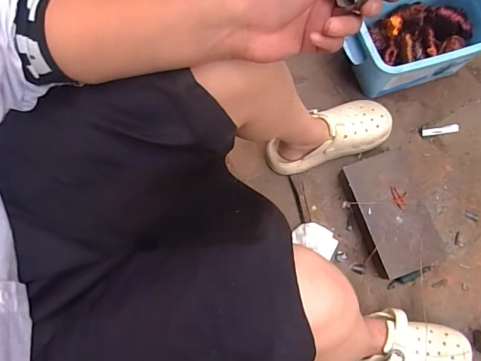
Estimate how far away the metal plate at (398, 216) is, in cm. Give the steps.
Endpoints: (367, 157), (417, 276)
Real size ≈ 24.7 cm
Apparent size = √((417 − 367)² + (276 − 157)²) = 129 px
Focal length ≈ 380 px
Depth = focal length × real size / apparent size = 380 × 24.7 / 129 = 72.8 cm
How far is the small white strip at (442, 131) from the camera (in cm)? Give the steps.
Endpoints: (419, 133), (459, 128)
Real size ≈ 8.4 cm
Apparent size = √((459 − 419)² + (133 − 128)²) = 40 px
Depth = focal length × real size / apparent size = 380 × 8.4 / 40 = 79.8 cm
